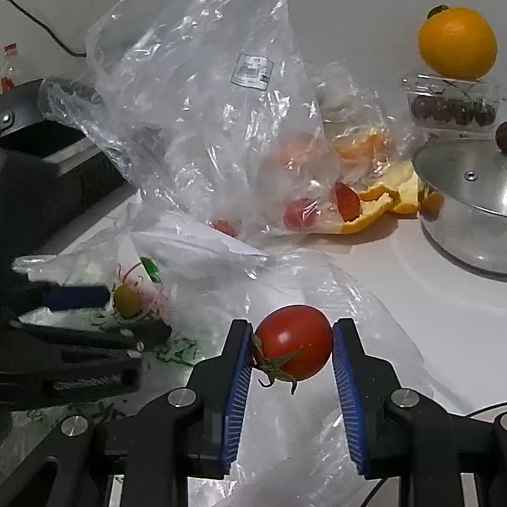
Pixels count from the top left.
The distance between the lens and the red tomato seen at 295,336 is 11.0cm.
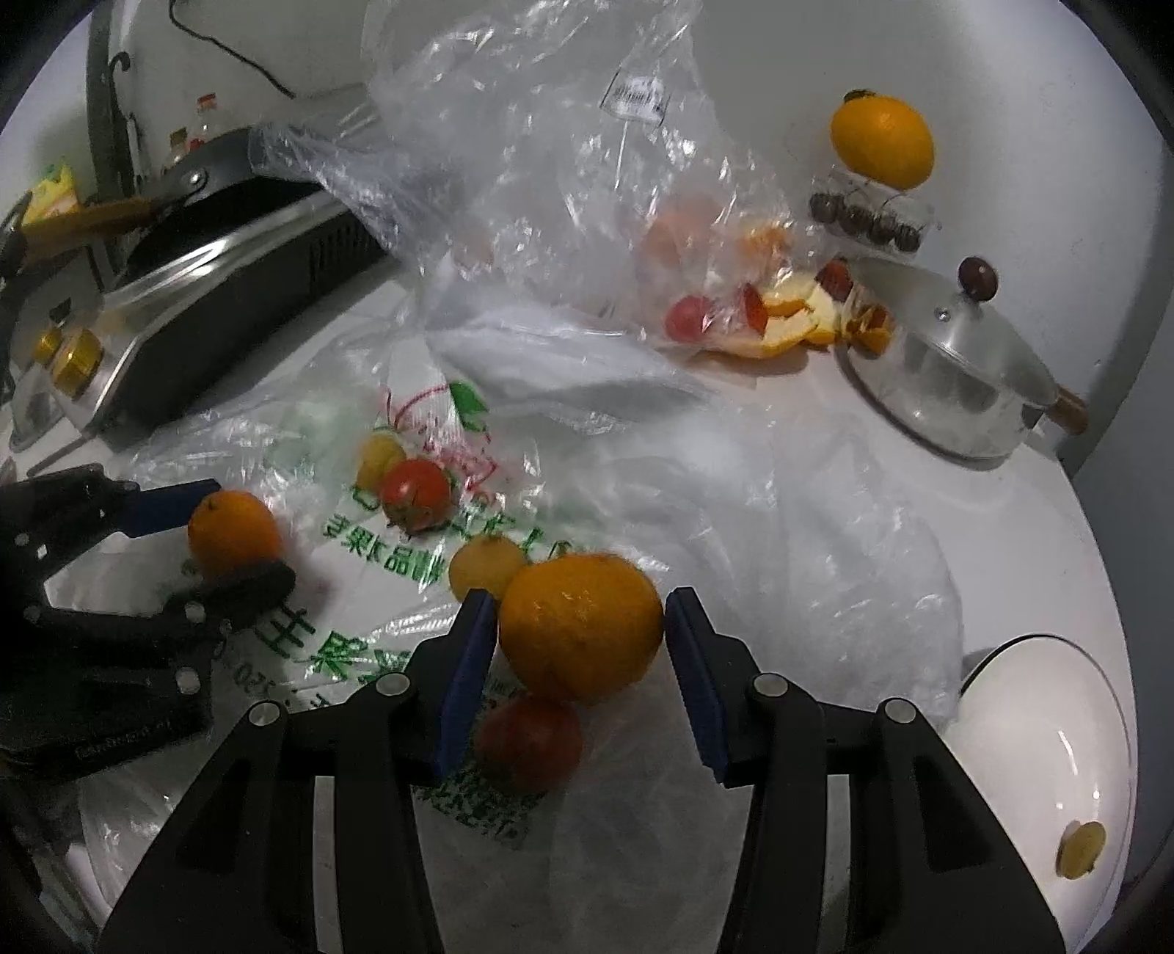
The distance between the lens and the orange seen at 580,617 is 10.0cm.
